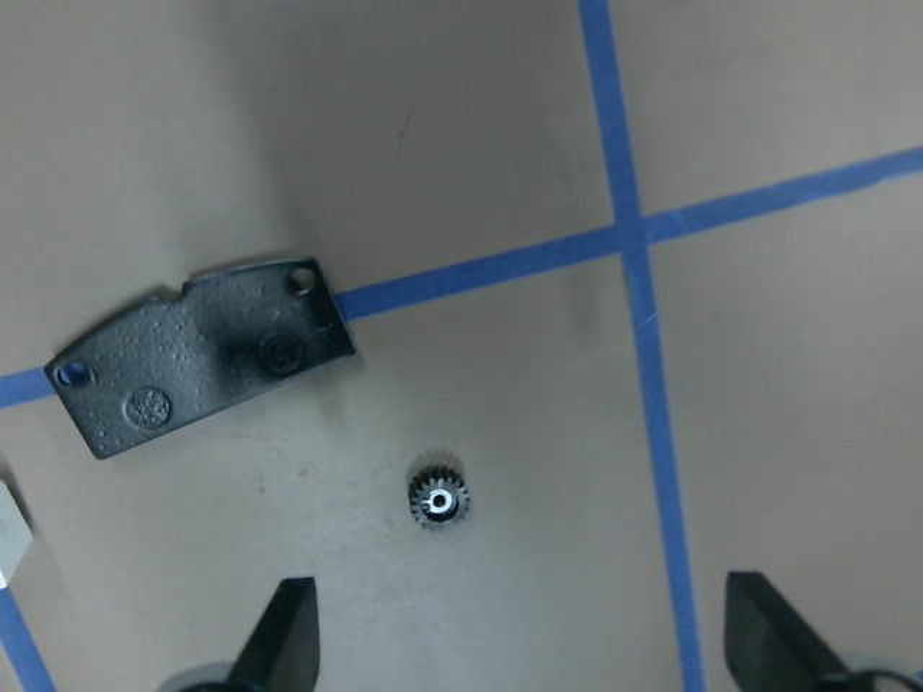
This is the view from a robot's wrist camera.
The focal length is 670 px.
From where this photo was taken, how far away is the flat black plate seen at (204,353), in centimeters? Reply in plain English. Along the camera's viewing axis, the flat black plate seen at (204,353) is 21.5 centimeters out.
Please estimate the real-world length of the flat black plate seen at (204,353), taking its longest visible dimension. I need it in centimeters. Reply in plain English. Along its longest axis, the flat black plate seen at (204,353) measures 9.1 centimeters.
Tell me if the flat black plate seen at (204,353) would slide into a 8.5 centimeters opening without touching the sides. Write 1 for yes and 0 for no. 1
